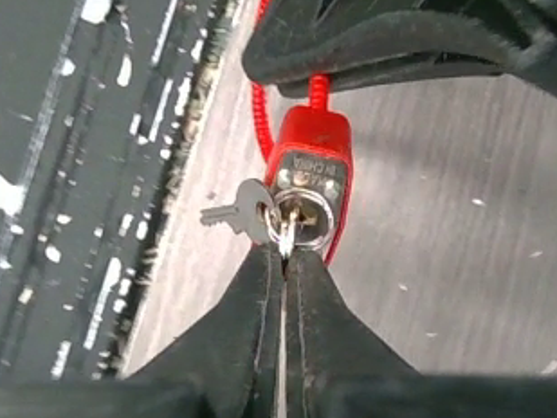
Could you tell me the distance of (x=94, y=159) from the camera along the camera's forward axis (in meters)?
0.32

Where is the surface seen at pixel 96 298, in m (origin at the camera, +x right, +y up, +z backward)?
(-0.081, -0.039, -0.318)

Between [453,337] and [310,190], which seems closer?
[310,190]

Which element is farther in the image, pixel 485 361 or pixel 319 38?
pixel 485 361

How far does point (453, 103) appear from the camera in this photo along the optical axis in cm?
31.2

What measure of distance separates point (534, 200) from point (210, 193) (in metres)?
0.14

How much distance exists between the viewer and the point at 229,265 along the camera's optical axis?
31.4 cm

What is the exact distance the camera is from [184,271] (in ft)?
1.04

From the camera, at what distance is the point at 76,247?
32.0 centimetres

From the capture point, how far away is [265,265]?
0.433 ft

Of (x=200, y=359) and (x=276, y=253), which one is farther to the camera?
(x=276, y=253)

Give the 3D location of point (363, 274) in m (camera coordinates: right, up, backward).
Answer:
(0.037, -0.028, -0.310)

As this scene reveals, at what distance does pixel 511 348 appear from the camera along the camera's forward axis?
0.993 ft

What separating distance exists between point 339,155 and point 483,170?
0.17m

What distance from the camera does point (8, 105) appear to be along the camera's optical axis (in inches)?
12.79

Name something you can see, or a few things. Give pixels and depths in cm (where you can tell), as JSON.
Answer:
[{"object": "red cable lock", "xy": [314, 157]}, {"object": "spare key", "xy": [233, 215], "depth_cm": 15.9}]

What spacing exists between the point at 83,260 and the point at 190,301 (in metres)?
0.05

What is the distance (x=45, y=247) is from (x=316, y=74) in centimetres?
17.6
